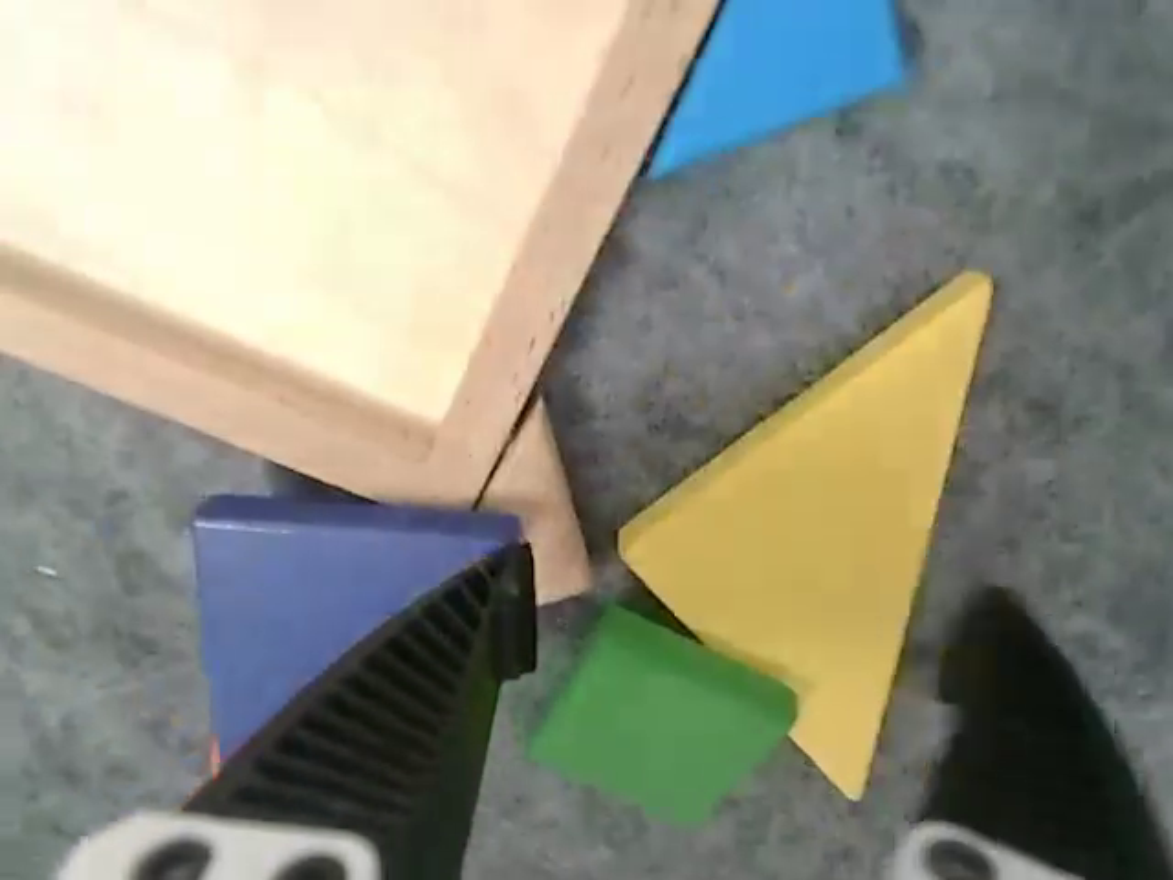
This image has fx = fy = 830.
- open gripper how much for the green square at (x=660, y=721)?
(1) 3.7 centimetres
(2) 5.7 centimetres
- 1
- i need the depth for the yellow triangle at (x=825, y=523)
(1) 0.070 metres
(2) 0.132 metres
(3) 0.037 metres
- 2
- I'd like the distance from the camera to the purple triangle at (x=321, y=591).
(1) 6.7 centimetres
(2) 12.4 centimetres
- 2
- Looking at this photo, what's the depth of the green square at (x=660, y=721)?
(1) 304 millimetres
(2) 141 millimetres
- 2
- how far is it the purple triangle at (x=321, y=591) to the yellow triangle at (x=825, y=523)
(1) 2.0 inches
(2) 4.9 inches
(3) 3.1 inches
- 3
